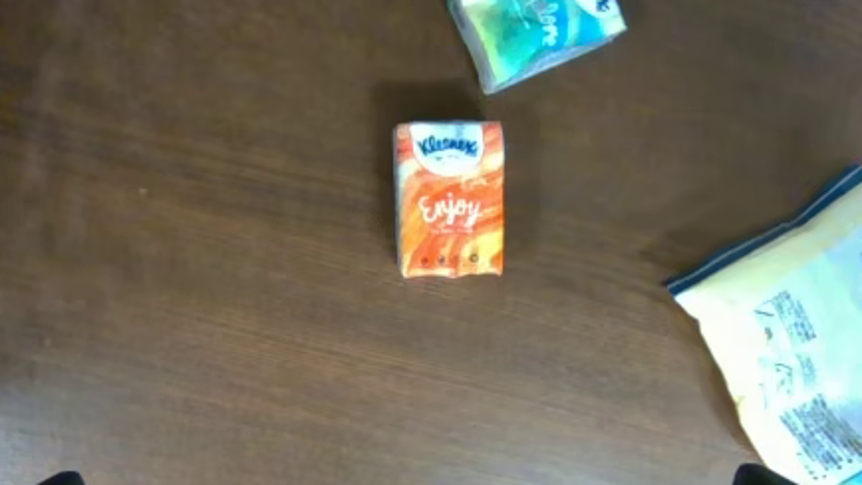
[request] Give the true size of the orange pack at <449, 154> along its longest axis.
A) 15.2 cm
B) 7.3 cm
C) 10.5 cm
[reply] B
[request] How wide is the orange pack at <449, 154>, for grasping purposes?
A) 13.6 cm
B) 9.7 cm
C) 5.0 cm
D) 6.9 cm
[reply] C
